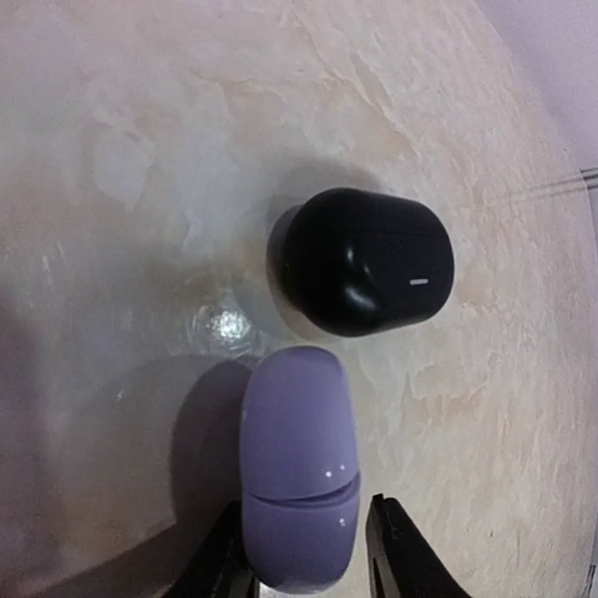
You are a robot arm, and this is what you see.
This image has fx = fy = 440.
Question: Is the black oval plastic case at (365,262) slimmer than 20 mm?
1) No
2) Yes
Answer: 1) No

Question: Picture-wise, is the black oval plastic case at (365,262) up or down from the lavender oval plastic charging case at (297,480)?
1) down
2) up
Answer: 2) up

